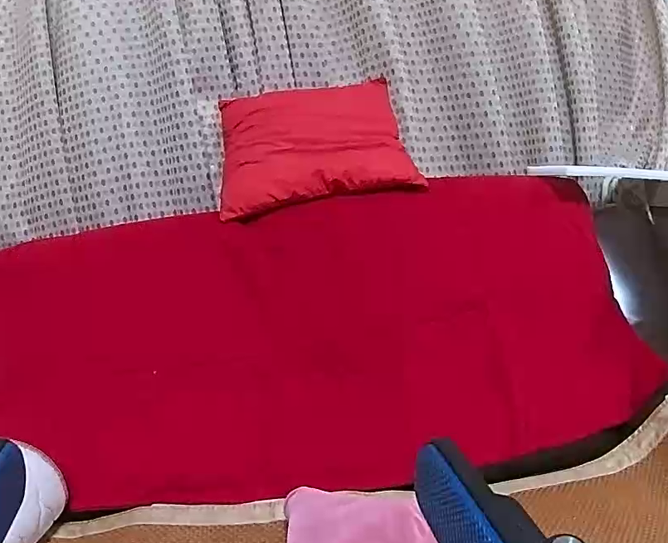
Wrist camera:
<question>So how far away from us is the spot at (168, 340) in this picture?</question>
<answer>approximately 907 mm</answer>
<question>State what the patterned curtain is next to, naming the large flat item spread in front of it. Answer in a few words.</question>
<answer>a large red cloth</answer>
<question>between the red blanket at pixel (302, 337) and the spot at pixel (314, 145) which is further from camera</question>
<answer>the spot at pixel (314, 145)</answer>
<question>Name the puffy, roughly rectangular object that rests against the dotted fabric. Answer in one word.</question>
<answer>pillow</answer>
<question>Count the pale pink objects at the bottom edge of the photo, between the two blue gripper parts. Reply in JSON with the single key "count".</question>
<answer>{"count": 1}</answer>
